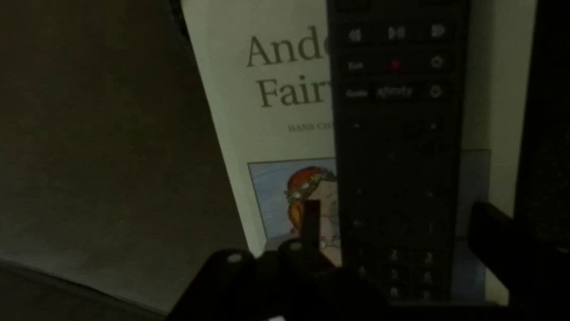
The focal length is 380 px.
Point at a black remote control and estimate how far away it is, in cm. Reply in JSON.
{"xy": [397, 153], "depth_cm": 12.8}
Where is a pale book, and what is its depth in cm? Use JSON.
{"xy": [230, 76], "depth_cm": 15.5}
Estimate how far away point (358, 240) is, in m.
0.145
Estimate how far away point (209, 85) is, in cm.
16.0
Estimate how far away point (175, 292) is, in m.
0.246
